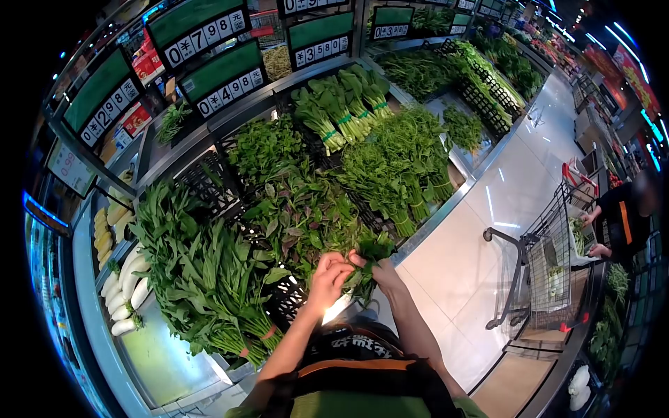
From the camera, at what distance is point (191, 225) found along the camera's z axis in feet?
1.38

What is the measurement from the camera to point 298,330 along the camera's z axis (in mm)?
359

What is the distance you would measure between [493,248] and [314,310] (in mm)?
1678

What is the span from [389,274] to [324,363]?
22.6cm

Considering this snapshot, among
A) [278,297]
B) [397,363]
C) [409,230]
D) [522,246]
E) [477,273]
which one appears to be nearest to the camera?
[397,363]

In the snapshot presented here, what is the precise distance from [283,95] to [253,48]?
0.697ft

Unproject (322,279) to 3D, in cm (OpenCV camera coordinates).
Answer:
(-5.4, 13.5, 38.7)

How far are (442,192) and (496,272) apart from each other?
1.24 metres

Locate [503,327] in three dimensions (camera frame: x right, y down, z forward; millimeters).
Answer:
(1268, 995, 1234)

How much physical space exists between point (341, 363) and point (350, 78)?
787 millimetres

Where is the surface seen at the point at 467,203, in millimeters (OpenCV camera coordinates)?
(922, -40, 1513)

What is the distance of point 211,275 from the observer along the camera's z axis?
0.40 meters

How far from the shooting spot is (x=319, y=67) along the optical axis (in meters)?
0.77

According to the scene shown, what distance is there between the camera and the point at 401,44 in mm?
922

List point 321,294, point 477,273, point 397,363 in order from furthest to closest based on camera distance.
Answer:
point 477,273 > point 321,294 > point 397,363

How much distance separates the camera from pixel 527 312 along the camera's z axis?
117.6 cm

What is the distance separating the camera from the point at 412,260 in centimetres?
133.5

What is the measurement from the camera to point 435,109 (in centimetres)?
87.7

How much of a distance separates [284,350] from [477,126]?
1.17 m

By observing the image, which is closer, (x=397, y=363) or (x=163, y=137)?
(x=397, y=363)

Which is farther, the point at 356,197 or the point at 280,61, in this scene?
the point at 280,61

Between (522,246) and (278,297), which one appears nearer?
(278,297)

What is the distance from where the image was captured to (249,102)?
0.67 m
